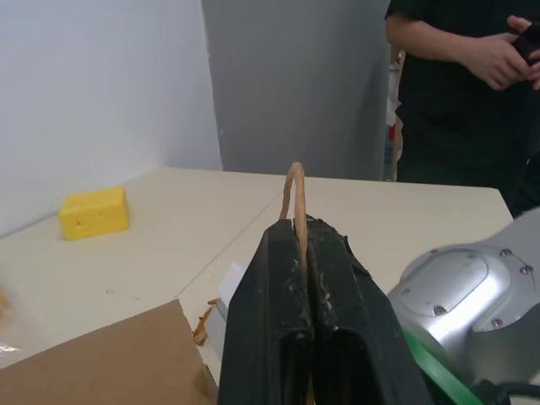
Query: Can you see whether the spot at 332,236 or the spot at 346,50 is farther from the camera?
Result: the spot at 346,50
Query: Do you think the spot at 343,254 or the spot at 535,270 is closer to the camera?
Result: the spot at 343,254
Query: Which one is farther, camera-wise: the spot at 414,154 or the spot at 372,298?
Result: the spot at 414,154
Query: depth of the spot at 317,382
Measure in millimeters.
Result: 61 mm
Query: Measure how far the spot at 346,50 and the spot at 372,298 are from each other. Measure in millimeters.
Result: 932 mm
